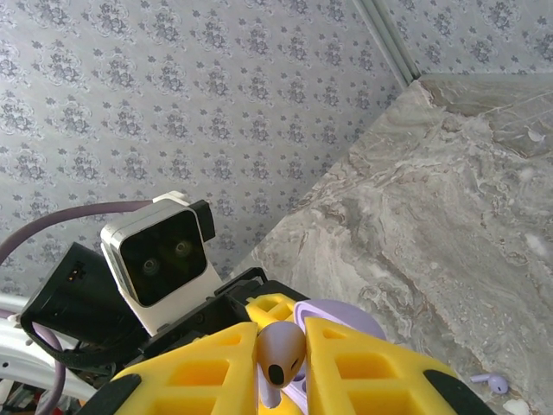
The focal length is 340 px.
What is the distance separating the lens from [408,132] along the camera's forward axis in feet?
2.171

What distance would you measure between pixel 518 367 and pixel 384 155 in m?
0.427

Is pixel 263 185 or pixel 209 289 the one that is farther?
pixel 263 185

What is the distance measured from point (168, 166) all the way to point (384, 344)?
66.6 centimetres

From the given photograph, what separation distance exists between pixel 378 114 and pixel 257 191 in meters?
0.357

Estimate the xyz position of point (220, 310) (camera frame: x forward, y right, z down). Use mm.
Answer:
(191, -32, 58)

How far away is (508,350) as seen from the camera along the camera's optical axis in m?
0.338

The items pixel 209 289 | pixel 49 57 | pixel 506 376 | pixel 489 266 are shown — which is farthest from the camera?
pixel 49 57

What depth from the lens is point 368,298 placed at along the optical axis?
0.484 metres

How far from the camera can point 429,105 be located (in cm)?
67.2

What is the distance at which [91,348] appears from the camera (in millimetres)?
217

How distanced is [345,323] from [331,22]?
2.407 ft

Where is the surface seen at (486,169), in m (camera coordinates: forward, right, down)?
(0.490, 0.306, -0.056)

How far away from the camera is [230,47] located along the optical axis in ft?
2.134

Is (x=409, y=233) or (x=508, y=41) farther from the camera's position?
(x=508, y=41)

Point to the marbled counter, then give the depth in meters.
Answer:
(448,189), 0.512 meters

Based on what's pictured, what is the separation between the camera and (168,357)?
2.77 inches

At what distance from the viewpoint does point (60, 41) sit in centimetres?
55.1
